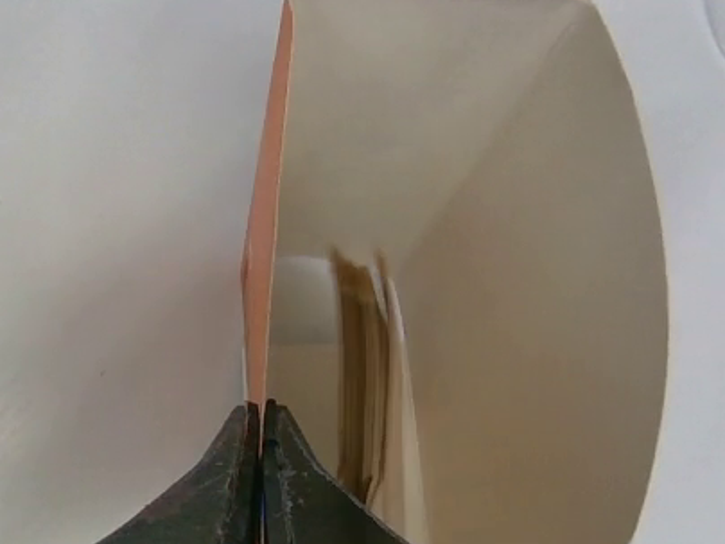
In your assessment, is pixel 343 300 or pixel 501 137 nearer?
pixel 501 137

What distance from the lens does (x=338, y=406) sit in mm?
231

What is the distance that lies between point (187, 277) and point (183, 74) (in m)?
0.07

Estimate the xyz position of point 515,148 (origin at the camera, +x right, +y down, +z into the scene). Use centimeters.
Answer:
(3.4, -2.7, 16.3)

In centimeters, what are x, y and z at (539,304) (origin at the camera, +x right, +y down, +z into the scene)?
(4.1, 0.8, 16.8)

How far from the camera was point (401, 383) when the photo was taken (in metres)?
0.24

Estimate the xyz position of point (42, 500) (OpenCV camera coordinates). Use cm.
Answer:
(-9.4, 6.7, 19.4)

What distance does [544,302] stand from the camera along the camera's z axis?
16.7cm

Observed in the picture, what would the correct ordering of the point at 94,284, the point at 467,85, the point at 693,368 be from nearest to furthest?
the point at 467,85
the point at 94,284
the point at 693,368

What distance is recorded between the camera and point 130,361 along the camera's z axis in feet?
0.69

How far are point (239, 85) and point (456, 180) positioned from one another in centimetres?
9.6

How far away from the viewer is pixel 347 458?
23.0cm

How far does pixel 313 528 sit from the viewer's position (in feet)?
0.27

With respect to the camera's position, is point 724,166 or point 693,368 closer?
point 693,368

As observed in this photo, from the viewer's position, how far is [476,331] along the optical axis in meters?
0.19

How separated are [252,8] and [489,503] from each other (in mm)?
179

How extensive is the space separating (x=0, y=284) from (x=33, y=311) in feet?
0.04

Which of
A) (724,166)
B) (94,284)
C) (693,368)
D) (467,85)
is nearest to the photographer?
(467,85)

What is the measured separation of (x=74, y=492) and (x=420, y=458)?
0.358ft

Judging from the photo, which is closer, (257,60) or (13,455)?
(13,455)

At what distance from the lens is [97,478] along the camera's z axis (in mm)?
202

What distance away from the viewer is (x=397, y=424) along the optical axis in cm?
23.6

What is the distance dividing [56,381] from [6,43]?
0.343 feet
